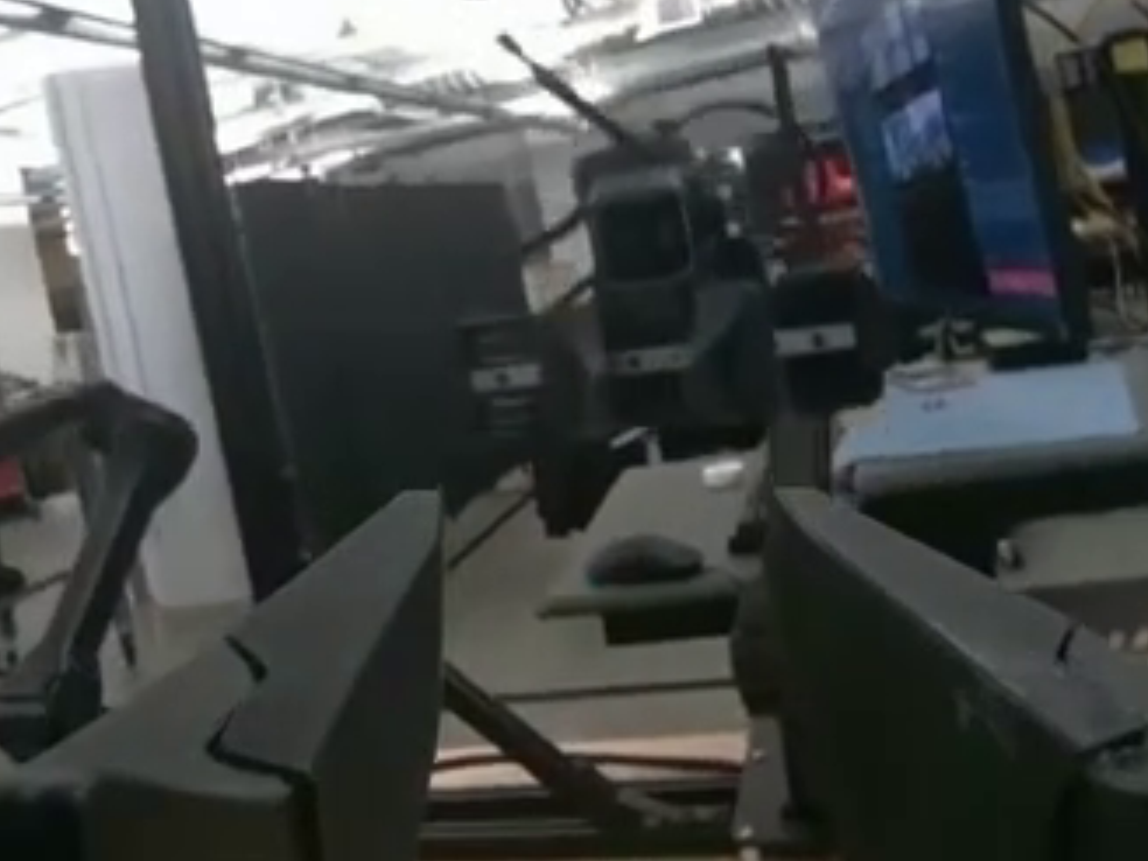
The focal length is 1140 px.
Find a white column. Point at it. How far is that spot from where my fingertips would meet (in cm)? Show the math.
Where the fingertips would meet: pixel (606, 529), depth ≈ 10.9 cm
White column: pixel (99, 106), depth ≈ 403.1 cm
Ahead = object depth - fingertip depth = 403.1 - 10.9 = 392.2 cm
Right of the fingertips ≈ -141.8 cm
Down from the fingertips ≈ -83.0 cm
Total distance = √(ahead² + right² + down²) = √(392.2² + (-141.8)² + (-83.0)²) = 425.2 cm
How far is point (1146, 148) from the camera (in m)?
1.46
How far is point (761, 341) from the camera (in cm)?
48.8
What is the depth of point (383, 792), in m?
0.09
